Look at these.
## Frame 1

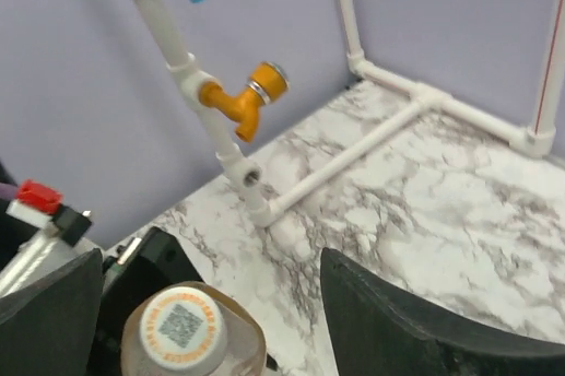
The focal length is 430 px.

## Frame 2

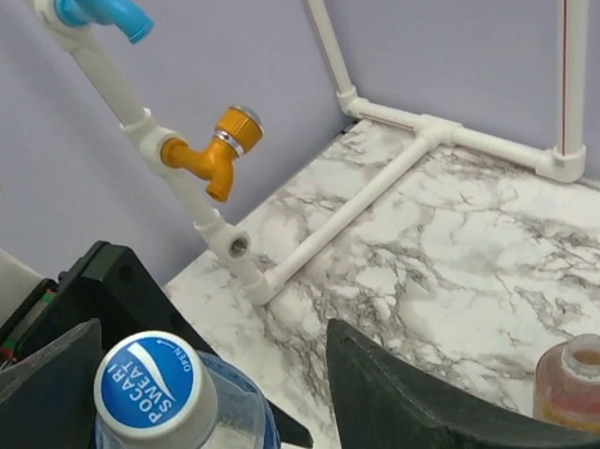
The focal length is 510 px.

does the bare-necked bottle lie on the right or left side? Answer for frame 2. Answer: right
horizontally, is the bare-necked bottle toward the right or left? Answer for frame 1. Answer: left
